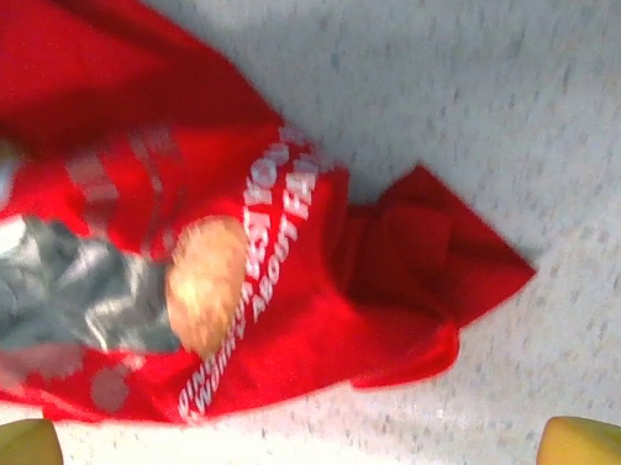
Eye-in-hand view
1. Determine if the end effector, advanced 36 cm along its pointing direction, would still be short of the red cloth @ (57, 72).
No
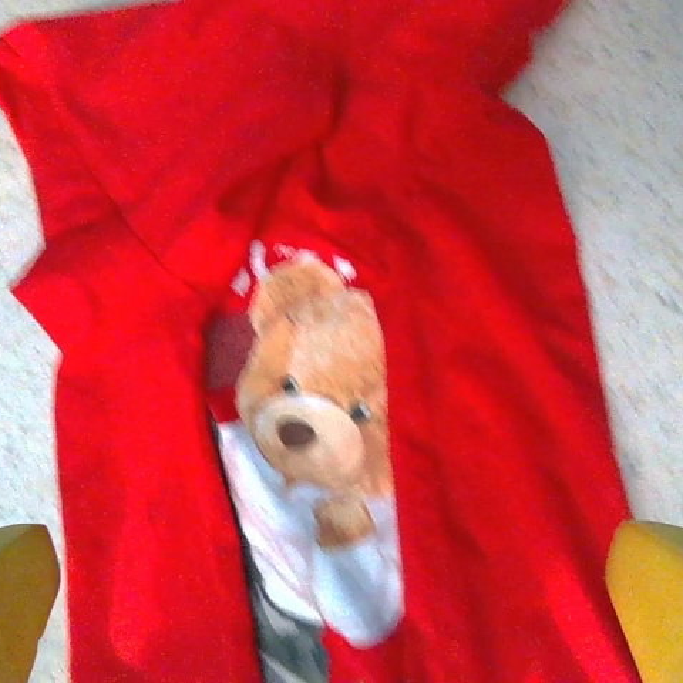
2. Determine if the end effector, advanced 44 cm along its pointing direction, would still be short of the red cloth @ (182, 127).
No
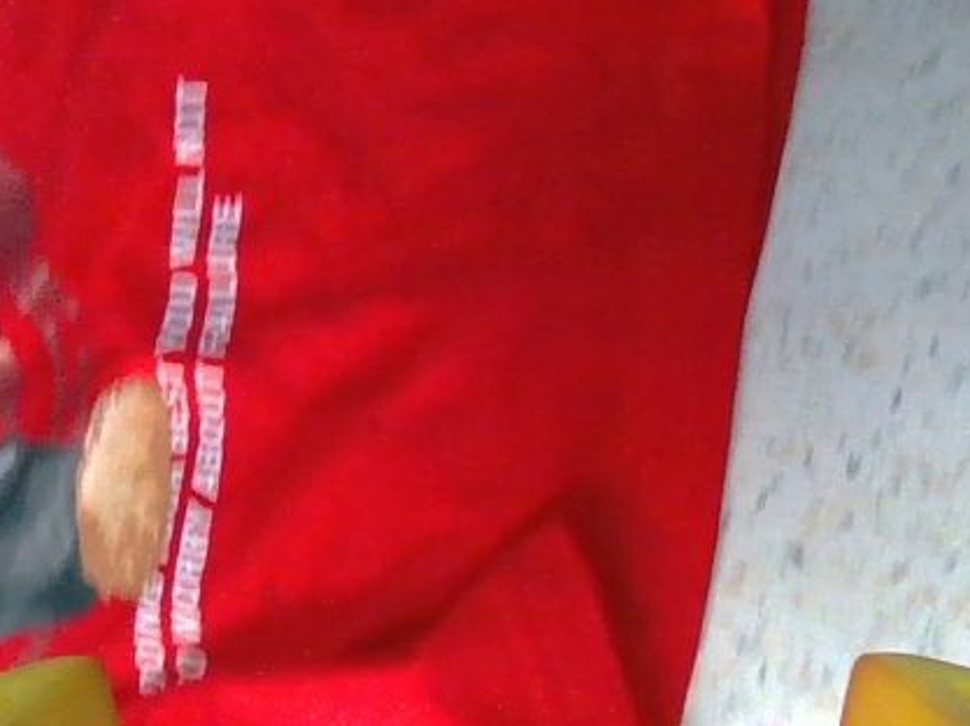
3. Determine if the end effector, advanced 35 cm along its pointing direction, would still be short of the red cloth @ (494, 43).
No
